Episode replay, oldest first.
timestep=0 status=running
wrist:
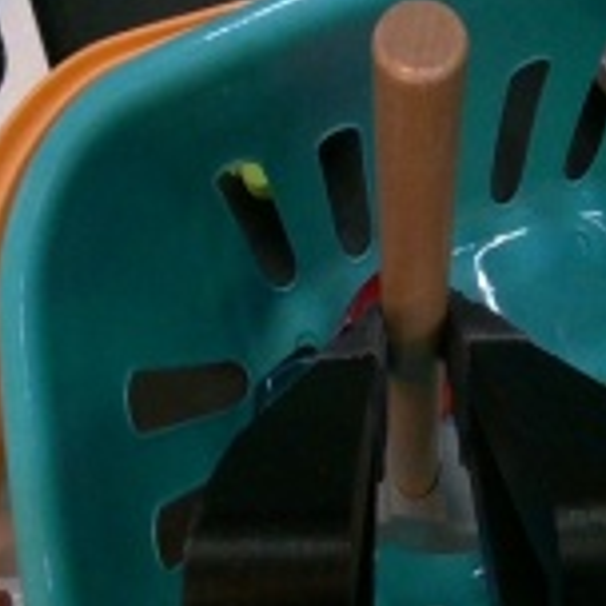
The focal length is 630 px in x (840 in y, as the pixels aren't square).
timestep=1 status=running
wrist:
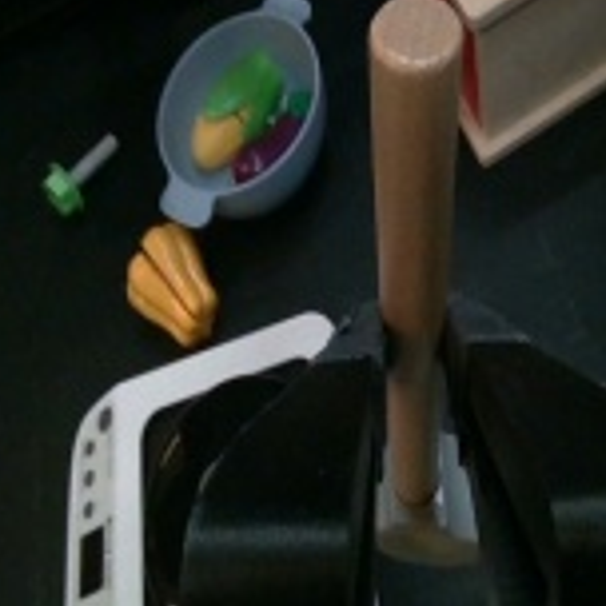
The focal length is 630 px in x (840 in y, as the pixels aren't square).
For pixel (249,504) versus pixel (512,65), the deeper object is pixel (512,65).
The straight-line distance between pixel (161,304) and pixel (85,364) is 8 cm.
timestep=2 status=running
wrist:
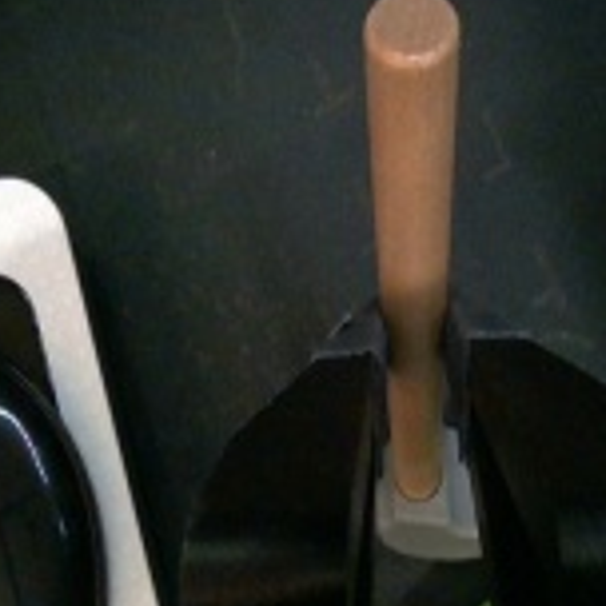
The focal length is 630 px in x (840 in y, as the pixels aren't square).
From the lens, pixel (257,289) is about 23 cm away.
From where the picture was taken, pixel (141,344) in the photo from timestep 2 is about 23 cm away.
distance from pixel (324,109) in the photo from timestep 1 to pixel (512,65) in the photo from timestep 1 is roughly 13 cm
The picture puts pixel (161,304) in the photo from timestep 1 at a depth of 44 cm.
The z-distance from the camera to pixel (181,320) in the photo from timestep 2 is 23 cm.
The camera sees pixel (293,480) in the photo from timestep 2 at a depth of 8 cm.
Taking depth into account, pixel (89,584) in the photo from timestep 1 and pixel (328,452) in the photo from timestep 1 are 36 cm apart.
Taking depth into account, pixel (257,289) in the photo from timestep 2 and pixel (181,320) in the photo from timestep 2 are 3 cm apart.
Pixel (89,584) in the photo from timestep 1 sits 40 cm from the camera.
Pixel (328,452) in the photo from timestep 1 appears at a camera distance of 9 cm.
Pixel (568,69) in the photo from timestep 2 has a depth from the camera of 23 cm.
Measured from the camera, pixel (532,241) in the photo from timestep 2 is 22 cm away.
